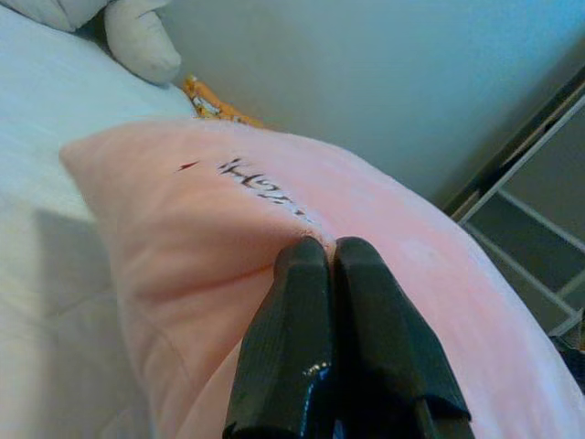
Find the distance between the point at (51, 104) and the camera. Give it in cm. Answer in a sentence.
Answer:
The z-distance from the camera to the point at (51, 104) is 57.6 centimeters.
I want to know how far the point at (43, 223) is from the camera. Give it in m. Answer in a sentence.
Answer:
From where the picture was taken, the point at (43, 223) is about 0.376 meters away.
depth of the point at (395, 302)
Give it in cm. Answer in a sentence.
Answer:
The distance from the camera to the point at (395, 302) is 6.9 centimeters.
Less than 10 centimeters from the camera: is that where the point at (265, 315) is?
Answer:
yes
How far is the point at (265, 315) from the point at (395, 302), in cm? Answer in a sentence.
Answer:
The distance of the point at (265, 315) from the point at (395, 302) is about 2.4 centimeters.
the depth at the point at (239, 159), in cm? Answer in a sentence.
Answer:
From the lens, the point at (239, 159) is about 17.3 centimeters away.
